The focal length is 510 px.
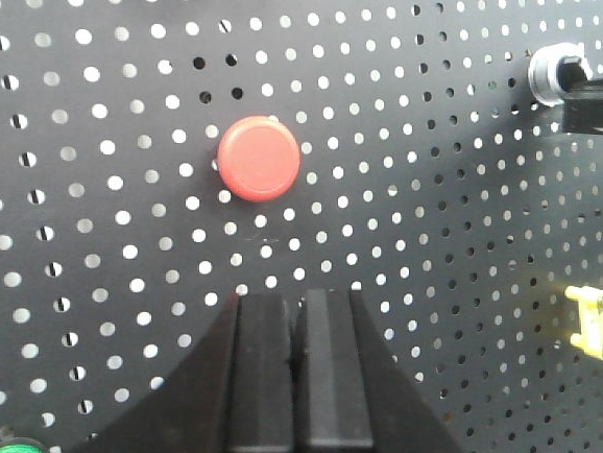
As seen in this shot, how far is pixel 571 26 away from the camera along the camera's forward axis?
1.096 feet

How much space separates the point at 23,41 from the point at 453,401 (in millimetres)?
307

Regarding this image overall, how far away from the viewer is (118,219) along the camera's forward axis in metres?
0.235

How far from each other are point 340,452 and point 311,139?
0.210m

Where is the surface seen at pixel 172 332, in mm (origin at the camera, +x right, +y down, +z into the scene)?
(-62, 51, 250)

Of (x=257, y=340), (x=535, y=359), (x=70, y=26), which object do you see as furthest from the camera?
(x=535, y=359)

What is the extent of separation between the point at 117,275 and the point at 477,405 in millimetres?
240

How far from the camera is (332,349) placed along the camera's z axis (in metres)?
0.093

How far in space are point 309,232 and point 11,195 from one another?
0.461 ft

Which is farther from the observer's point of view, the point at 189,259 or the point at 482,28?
the point at 482,28

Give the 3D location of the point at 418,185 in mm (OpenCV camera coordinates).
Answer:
(68, -24, 299)

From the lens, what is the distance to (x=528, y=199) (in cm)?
33.6

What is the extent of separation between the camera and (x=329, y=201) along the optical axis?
277 mm

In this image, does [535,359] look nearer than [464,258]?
No

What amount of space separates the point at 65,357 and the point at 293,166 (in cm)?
13.4

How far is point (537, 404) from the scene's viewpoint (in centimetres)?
36.2

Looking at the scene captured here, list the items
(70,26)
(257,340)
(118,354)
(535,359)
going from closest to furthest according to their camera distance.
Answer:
(257,340) → (70,26) → (118,354) → (535,359)

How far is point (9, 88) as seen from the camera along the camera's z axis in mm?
213

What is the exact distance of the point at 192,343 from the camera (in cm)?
25.5

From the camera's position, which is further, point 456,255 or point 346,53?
point 456,255

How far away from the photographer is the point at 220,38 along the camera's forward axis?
243mm

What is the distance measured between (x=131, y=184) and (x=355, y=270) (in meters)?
0.128

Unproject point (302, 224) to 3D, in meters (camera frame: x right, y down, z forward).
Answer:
(0.000, -0.001, 0.272)
